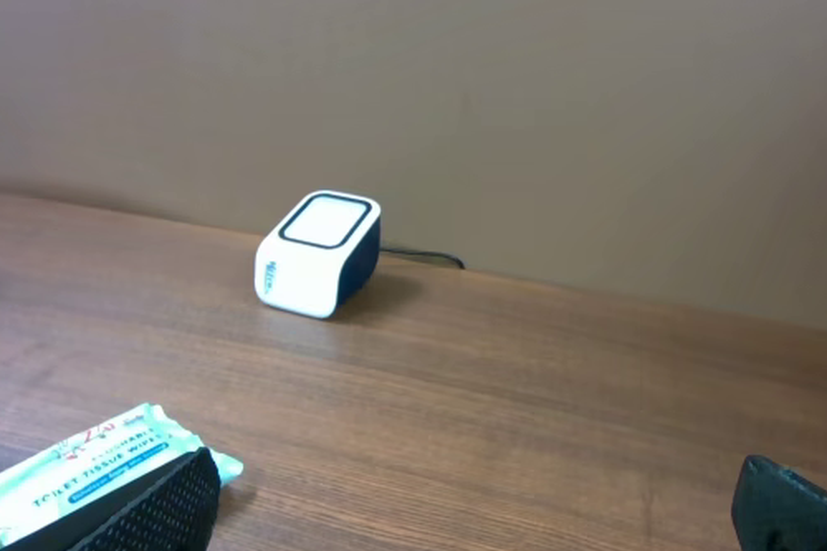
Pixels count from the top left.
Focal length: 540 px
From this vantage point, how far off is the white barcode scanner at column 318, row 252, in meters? 0.495
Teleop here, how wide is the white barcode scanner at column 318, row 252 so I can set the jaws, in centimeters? 10.9
